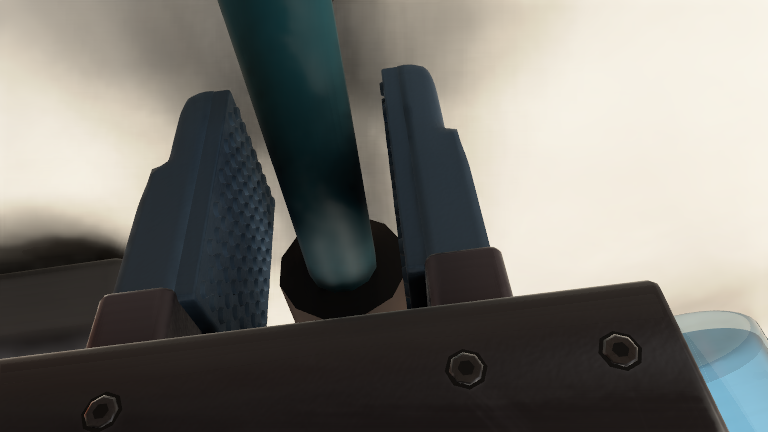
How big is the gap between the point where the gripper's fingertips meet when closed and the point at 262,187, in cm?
1.8

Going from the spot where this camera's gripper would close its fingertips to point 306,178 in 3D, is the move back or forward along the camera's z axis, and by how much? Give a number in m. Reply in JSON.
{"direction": "back", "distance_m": 0.023}

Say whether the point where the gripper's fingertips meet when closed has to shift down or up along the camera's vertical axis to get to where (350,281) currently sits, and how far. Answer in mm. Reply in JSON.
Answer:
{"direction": "down", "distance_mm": 33}

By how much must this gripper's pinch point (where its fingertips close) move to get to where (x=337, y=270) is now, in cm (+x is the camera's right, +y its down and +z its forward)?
(0.4, 3.0, 0.0)

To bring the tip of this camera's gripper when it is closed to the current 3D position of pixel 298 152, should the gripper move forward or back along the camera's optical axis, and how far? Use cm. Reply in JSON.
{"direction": "back", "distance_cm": 2.8}

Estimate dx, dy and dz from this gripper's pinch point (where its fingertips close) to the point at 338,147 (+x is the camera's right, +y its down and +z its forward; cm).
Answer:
(0.6, 0.4, -2.6)

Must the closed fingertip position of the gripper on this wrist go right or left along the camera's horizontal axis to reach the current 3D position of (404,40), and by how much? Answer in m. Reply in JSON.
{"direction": "right", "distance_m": 0.020}

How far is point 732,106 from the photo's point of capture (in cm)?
15.1

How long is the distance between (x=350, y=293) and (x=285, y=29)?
2.81 inches

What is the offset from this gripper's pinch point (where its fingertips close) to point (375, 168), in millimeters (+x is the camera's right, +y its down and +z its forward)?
(12, 4, 29)

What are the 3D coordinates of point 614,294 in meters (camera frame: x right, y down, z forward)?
(0.028, 0.010, 0.067)

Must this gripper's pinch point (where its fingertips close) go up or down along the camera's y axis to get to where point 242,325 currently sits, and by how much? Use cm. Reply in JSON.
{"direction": "down", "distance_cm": 3.8}

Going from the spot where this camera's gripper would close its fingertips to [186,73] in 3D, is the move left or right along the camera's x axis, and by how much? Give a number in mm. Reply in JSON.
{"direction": "left", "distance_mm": 32}

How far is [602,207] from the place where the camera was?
18.1 centimetres

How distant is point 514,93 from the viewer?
14.1 centimetres

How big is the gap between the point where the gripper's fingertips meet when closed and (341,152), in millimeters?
26

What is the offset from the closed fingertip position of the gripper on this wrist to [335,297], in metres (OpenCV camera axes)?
(0.003, 0.038, 0.005)

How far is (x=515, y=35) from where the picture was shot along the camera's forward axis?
12.8 cm
